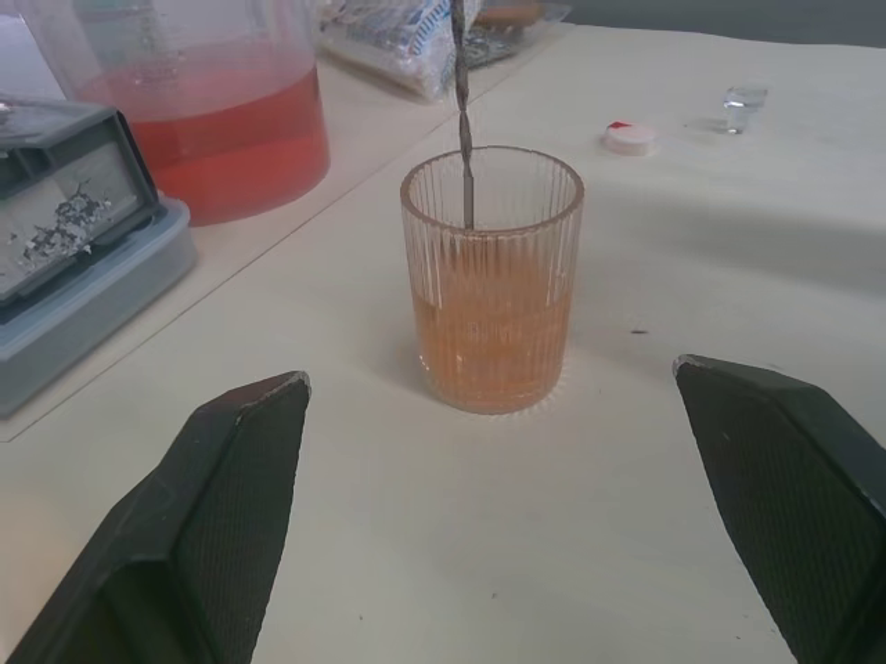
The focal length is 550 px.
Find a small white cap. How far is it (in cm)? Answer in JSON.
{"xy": [626, 139], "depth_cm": 40.8}
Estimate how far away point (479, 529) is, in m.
0.198
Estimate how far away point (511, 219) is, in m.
0.243
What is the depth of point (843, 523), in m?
0.061
